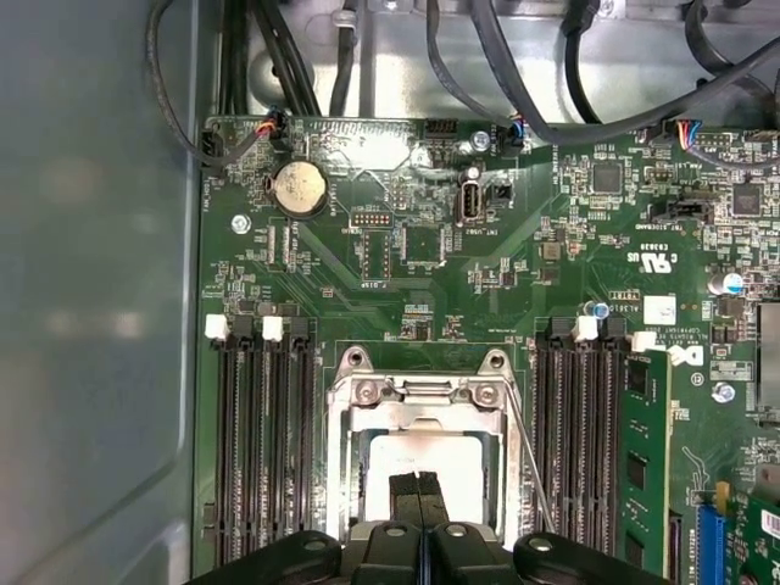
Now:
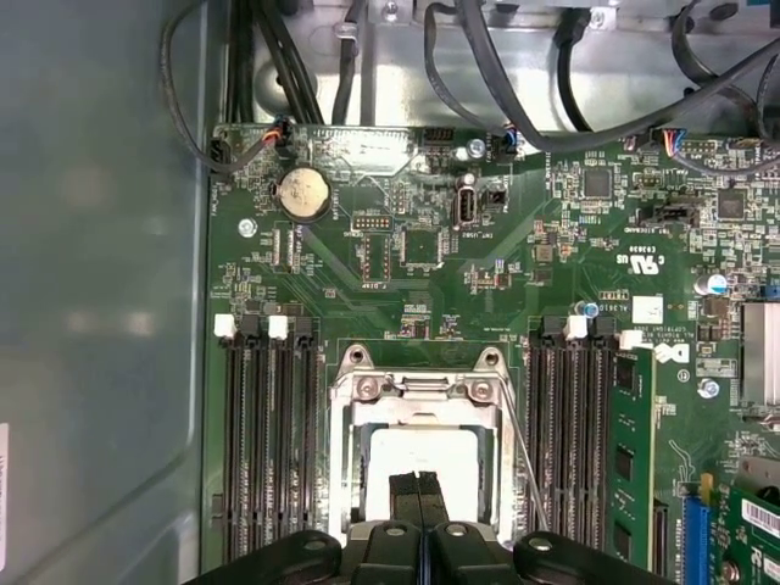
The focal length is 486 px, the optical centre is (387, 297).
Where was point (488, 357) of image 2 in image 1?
[492, 360]
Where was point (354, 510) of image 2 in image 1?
[352, 520]
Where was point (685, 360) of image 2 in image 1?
[699, 362]
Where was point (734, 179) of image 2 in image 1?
[750, 174]
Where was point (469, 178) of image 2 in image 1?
[473, 172]
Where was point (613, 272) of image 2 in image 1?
[624, 271]
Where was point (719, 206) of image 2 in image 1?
[734, 202]
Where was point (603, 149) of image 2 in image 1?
[613, 142]
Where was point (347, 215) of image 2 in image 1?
[346, 210]
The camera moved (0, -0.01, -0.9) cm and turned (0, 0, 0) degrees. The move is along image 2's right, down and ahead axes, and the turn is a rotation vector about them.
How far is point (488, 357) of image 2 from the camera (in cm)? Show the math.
Same point in image 1: (492, 360)
Lens distortion: small
With the camera's turn undone = (492, 360) rotated by (0, 0, 0) degrees = (492, 360)
Parallax in x = 492 - 488 = 4 px, too small to triangulate
Estimated depth: about 20.2 cm
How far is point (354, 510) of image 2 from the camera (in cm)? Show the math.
Same point in image 1: (352, 520)
Lens distortion: small
With the camera's turn undone = (352, 520) rotated by (0, 0, 0) degrees = (352, 520)
Parallax in y = 520 - 510 = 10 px
Pixels from centre = 520 - 297 = 223 px
Depth = (focal length * move down - pixels from centre * move ahead) / parallax = (486 * (-0.01) - 223 * (-0.9)) / 10 = (-4.86 - (-200.7)) / 10 = 195.84 / 10 = 19.6 cm
